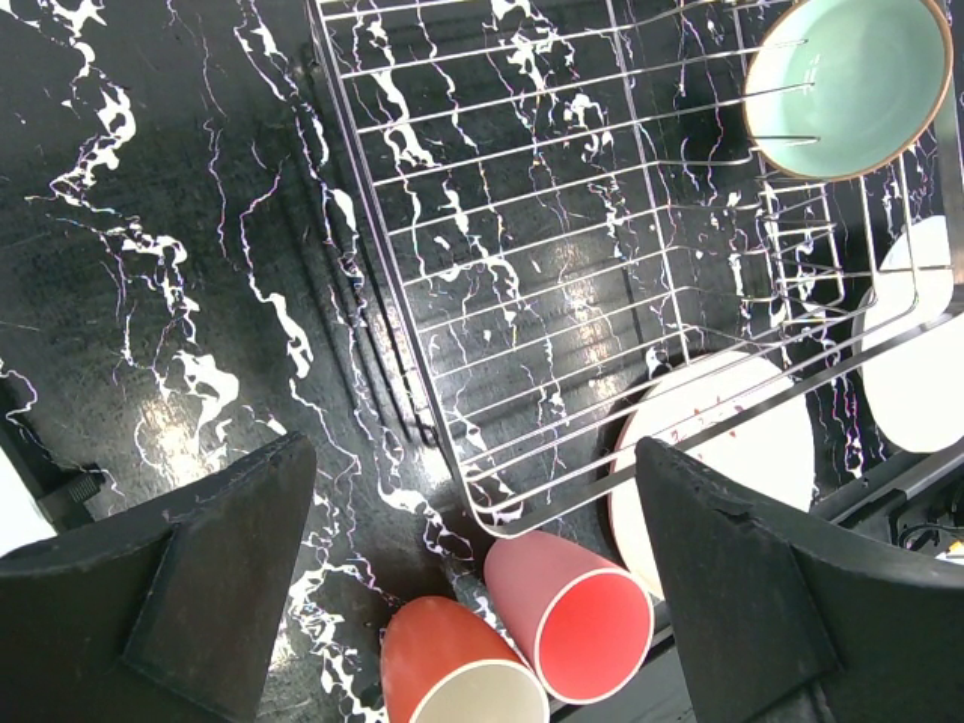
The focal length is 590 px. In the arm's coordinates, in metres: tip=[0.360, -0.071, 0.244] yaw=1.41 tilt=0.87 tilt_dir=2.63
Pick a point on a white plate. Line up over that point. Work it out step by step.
White plate: at (764, 455)
Spot straight below the gripper: (338, 375)
Gap right in the image ≈ 0.349 m
Gap up in the image ≈ -0.074 m
Image right, in the arm's axes = (cos(yaw), sin(yaw)) = (cos(1.41), sin(1.41)) = (0.160, 0.987)
Image up, in the arm's axes = (-sin(yaw), cos(yaw)) = (-0.987, 0.160)
Move = gap right · image right + gap up · image up = 0.349 · (0.160, 0.987) + (-0.074) · (-0.987, 0.160) = (0.129, 0.333) m
New position = tip + move = (0.360, -0.071) + (0.129, 0.333) = (0.489, 0.262) m
Distance to move = √(0.129² + 0.333²) = 0.357 m
Already lined up (within 0.02 m)? 0.357 ≥ 0.02, so no
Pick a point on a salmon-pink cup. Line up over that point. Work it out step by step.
Salmon-pink cup: at (574, 610)
Spot straight below the gripper: (338, 375)
Gap right in the image ≈ 0.142 m
Gap up in the image ≈ -0.152 m
Image right, in the arm's axes = (cos(yaw), sin(yaw)) = (cos(1.41), sin(1.41)) = (0.160, 0.987)
Image up, in the arm's axes = (-sin(yaw), cos(yaw)) = (-0.987, 0.160)
Move = gap right · image right + gap up · image up = 0.142 · (0.160, 0.987) + (-0.152) · (-0.987, 0.160) = (0.173, 0.116) m
New position = tip + move = (0.360, -0.071) + (0.173, 0.116) = (0.533, 0.045) m
Distance to move = √(0.173² + 0.116²) = 0.208 m
Already lined up (within 0.02 m)? 0.208 ≥ 0.02, so no
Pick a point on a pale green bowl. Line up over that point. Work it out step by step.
Pale green bowl: at (871, 67)
Spot straight below the gripper: (338, 375)
Gap right in the image ≈ 0.335 m
Gap up in the image ≈ 0.208 m
Image right, in the arm's axes = (cos(yaw), sin(yaw)) = (cos(1.41), sin(1.41)) = (0.160, 0.987)
Image up, in the arm's axes = (-sin(yaw), cos(yaw)) = (-0.987, 0.160)
Move = gap right · image right + gap up · image up = 0.335 · (0.160, 0.987) + 0.208 · (-0.987, 0.160) = (-0.152, 0.364) m
New position = tip + move = (0.360, -0.071) + (-0.152, 0.364) = (0.208, 0.293) m
Distance to move = √((-0.152)² + 0.364²) = 0.394 m
Already lined up (within 0.02 m)? 0.394 ≥ 0.02, so no
